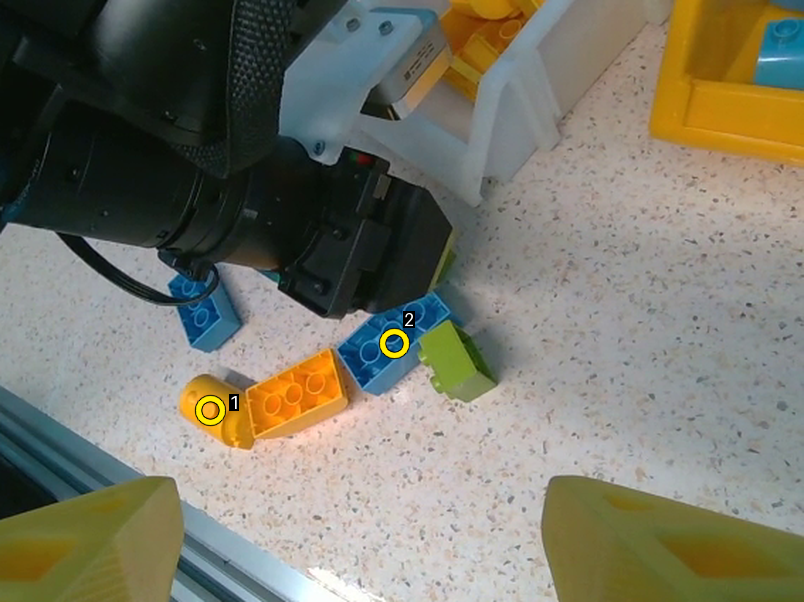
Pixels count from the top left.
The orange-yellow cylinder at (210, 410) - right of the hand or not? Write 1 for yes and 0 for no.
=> 0
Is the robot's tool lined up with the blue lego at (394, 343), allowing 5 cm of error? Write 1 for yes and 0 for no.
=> 0
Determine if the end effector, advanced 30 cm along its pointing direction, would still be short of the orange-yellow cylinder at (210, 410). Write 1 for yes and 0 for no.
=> 0
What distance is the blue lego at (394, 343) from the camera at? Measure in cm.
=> 29.7
